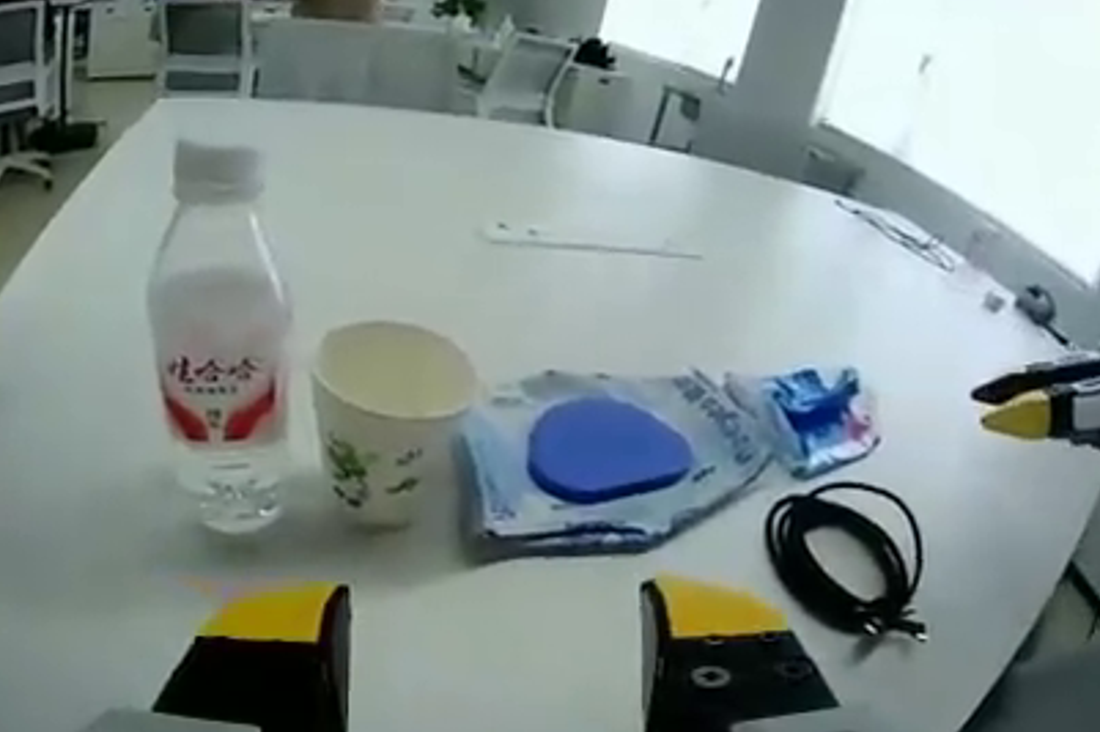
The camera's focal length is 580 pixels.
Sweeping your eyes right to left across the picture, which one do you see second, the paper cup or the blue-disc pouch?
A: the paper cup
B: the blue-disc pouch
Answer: A
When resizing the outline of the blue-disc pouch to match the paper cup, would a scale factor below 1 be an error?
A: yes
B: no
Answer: B
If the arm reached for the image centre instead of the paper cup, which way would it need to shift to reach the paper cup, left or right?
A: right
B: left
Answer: B
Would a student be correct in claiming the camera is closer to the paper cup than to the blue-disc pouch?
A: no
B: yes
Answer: B
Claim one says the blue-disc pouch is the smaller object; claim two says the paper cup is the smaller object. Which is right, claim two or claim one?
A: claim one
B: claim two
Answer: B
